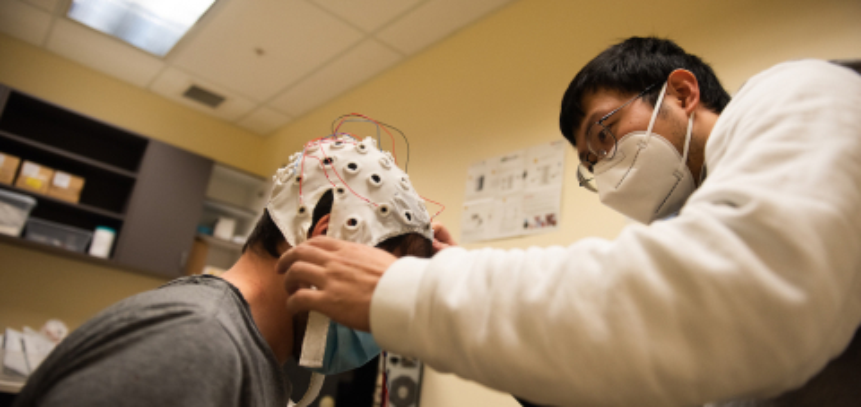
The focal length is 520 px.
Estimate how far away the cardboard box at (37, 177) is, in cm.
311.5
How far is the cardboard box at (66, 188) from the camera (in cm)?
324.1
